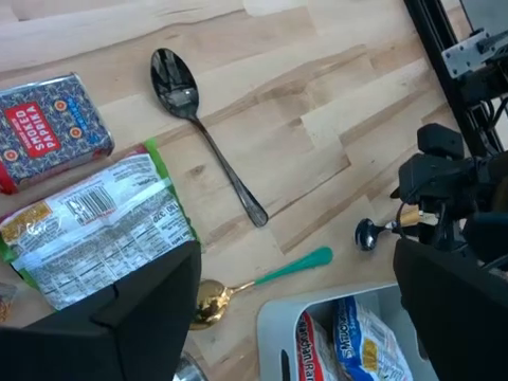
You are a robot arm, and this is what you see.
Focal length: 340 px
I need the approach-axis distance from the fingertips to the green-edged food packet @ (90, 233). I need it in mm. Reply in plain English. In the pointing direction, the distance still to close between the jaws and the green-edged food packet @ (90, 233) is 133 millimetres.
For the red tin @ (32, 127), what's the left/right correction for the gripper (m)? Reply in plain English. The left/right gap between the gripper fingers and the red tin @ (32, 127) measures 0.180 metres to the left.
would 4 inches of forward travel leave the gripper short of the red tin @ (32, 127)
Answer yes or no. yes
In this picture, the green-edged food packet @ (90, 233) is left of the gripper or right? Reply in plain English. Measured against the claw, the green-edged food packet @ (90, 233) lies left.
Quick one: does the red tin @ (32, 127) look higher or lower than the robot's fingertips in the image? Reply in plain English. The red tin @ (32, 127) is higher in the image.
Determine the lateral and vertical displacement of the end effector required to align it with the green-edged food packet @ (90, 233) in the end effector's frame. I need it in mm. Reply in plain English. To center the green-edged food packet @ (90, 233) on the tool axis, the gripper moves 143 millimetres to the left and 60 millimetres down.
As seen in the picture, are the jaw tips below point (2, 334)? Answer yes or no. No.
